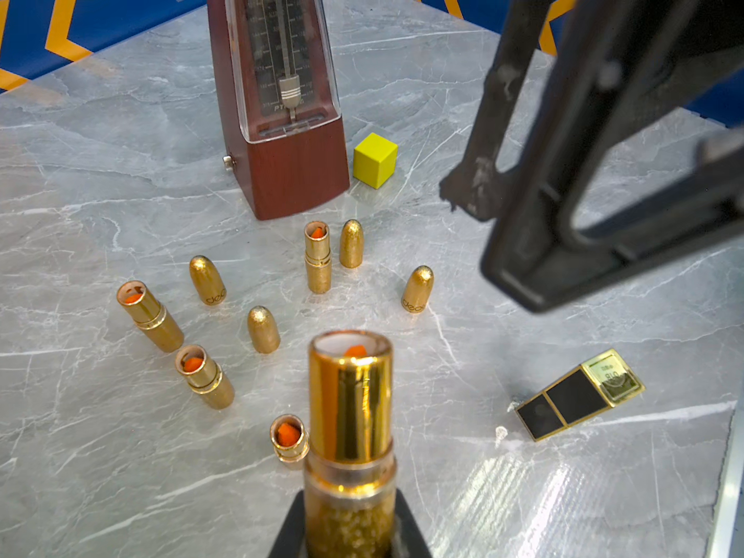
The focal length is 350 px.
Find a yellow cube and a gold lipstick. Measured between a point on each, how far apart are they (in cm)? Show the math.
Yellow cube: pixel (375, 160), depth ≈ 31.2 cm
Gold lipstick: pixel (352, 401), depth ≈ 6.2 cm
Gap in the image plane ≈ 13.9 cm
Depth gap = 31.2 - 6.2 = 25.0 cm
Straight-line distance = sqrt(gap in the image plane^2 + depth gap^2) = sqrt(13.9^2 + 25.0^2) = 28.6 cm
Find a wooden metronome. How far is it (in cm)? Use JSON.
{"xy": [294, 174], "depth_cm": 28.8}
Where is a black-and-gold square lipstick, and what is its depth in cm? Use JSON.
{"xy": [579, 394], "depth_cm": 18.2}
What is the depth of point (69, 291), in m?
0.268
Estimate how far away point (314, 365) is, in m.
0.064
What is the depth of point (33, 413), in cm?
22.4
